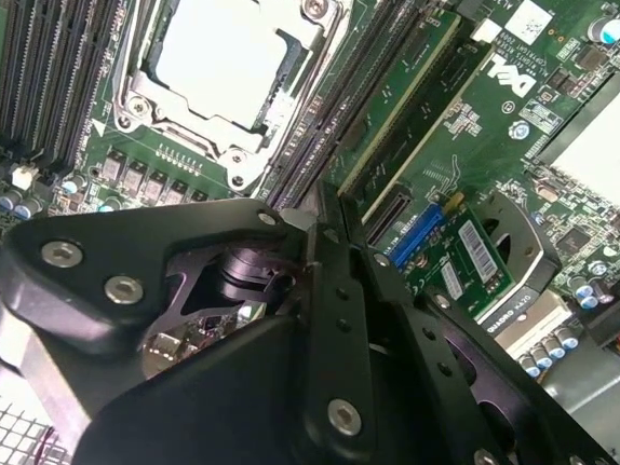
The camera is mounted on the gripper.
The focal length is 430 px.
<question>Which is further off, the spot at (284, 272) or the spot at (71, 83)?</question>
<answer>the spot at (71, 83)</answer>
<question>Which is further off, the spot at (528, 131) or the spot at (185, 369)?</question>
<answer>the spot at (528, 131)</answer>
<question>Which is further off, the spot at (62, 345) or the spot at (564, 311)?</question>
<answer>the spot at (564, 311)</answer>
